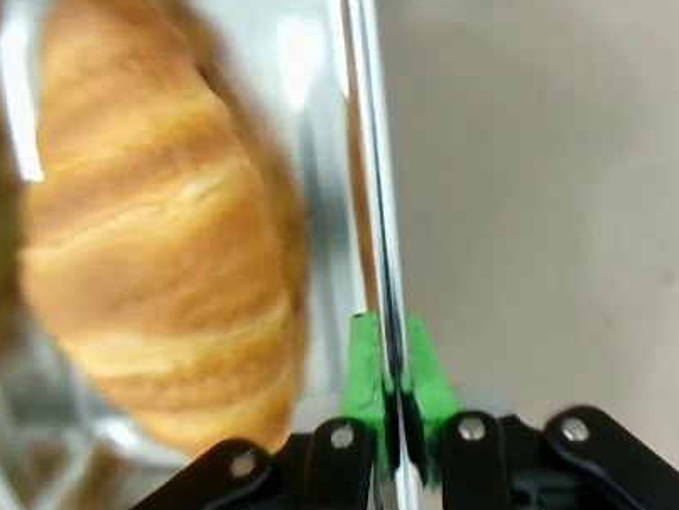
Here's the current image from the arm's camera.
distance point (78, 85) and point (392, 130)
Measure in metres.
Approximately 0.092 m
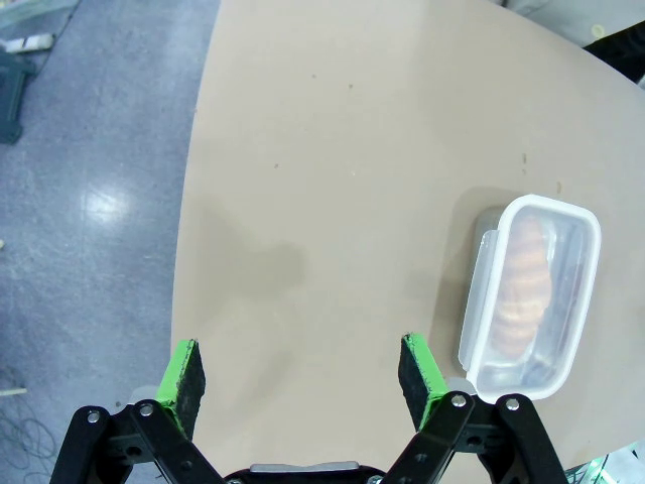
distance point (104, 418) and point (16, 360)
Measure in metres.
Approximately 1.664 m
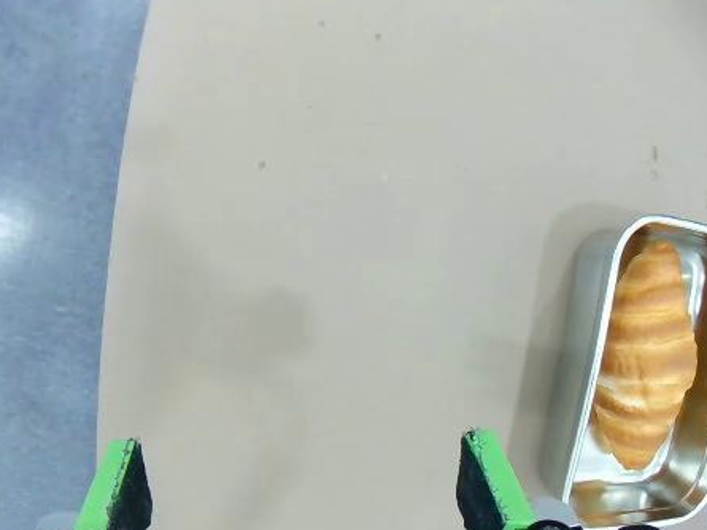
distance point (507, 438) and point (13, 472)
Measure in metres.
Approximately 1.188 m
